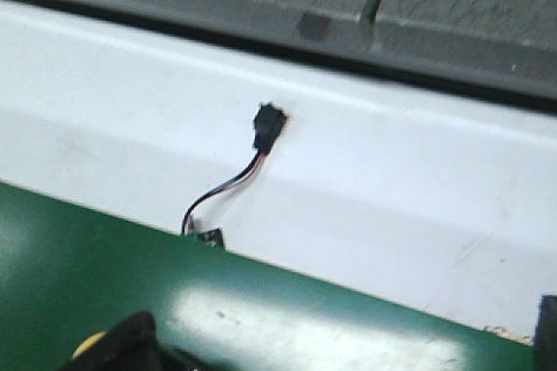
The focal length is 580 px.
1. Quick one: is the black plug at (269, 121) leftward of the tool tip?
yes
2. Along the gripper's pointing direction, would the black plug at (269, 121) lie beyond a 730 millimeters advance?
no
